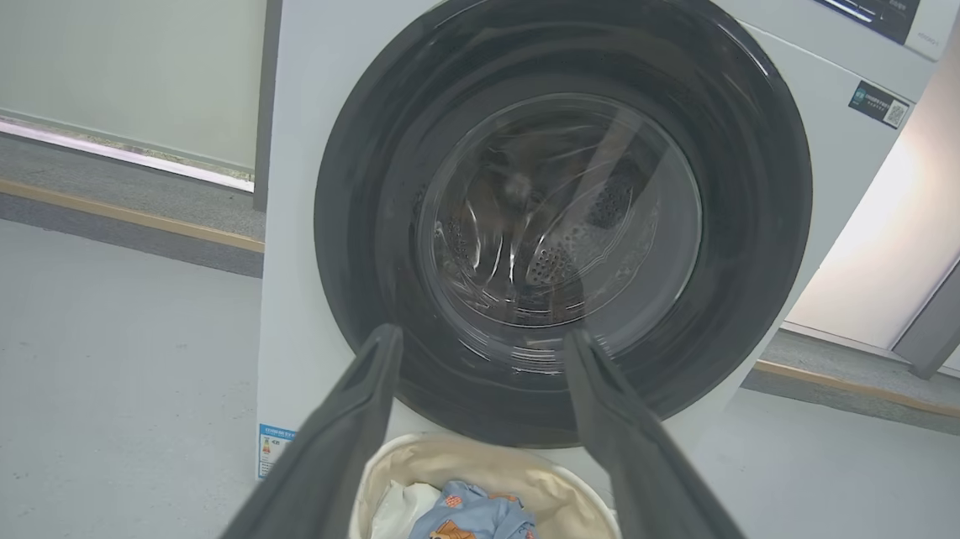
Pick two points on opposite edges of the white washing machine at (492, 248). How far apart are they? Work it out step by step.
Real size ≈ 60.3 cm
Endpoints: (266, 248), (829, 248)
Size in the image = 829 − 266 = 563 px
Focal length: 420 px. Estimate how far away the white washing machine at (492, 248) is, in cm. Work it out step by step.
Distance = focal length × real size ÷ size in the image = 420 × 60.3 ÷ 563 = 45.0 cm
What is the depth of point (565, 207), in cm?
47.1
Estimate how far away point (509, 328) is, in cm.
52.8
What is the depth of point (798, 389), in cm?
136.2
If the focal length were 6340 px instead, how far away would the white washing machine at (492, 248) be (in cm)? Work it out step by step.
Distance = focal length × real size ÷ size in the image = 6340 × 60.3 ÷ 563 = 679.0 cm
